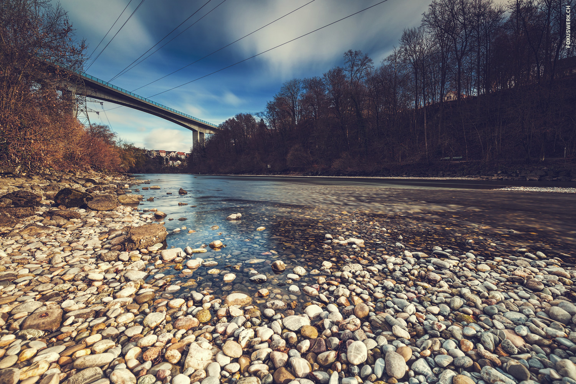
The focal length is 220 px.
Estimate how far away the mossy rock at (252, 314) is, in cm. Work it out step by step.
Endpoints: (244, 312), (261, 314)
Actual span ≈ 16.9 cm
Span in the image = √((261 − 244)² + (314 − 312)²) = 17 px
Depth = focal length × actual span ÷ span in the image = 220 × 16.9 ÷ 17 = 218.7 cm
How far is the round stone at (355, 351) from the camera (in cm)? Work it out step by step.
Endpoints: (356, 340), (356, 365)
Actual span ≈ 18.1 cm
Span in the image = 365 − 340 = 25 px
Depth = focal length × actual span ÷ span in the image = 220 × 18.1 ÷ 25 = 159.3 cm
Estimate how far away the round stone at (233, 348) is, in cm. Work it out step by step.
Endpoints: (222, 349), (242, 349)
Actual span ≈ 15.5 cm
Span in the image = 242 − 222 = 20 px
Depth = focal length × actual span ÷ span in the image = 220 × 15.5 ÷ 20 = 170.5 cm
